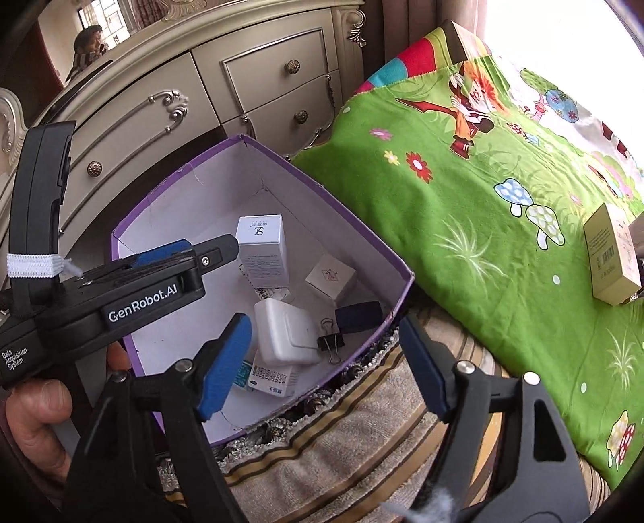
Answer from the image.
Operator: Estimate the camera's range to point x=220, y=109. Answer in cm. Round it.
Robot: roughly 34 cm
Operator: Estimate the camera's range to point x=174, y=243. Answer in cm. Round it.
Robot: roughly 19 cm
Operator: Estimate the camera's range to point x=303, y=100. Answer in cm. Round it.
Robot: roughly 42 cm
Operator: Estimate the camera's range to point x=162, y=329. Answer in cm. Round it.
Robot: roughly 26 cm
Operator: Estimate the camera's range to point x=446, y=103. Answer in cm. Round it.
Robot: roughly 29 cm
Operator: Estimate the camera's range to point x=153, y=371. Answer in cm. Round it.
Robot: roughly 18 cm
